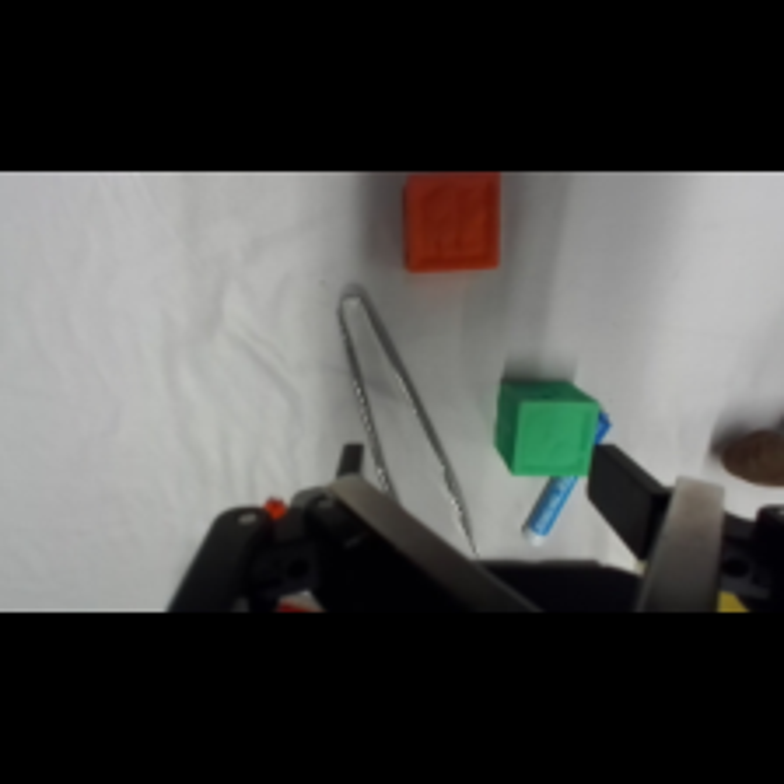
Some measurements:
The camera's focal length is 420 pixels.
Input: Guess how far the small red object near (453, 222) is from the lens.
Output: around 255mm
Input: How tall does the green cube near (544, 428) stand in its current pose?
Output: around 50mm
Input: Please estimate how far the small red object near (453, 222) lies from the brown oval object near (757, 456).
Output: around 281mm
